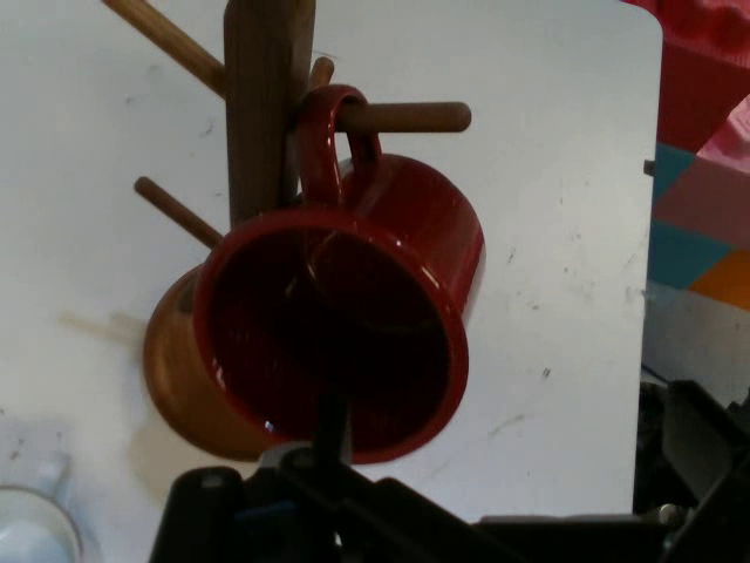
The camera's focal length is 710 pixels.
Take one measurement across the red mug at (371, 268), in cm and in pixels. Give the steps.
Physical size ~ 12.3 cm
Edge pixels: (269, 437), (432, 168)
Apparent size = sqrt((432 - 269)**2 + (437 - 168)**2) = 315 px
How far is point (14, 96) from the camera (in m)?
0.57
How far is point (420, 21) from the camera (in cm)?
66.6
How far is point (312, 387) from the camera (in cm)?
29.3
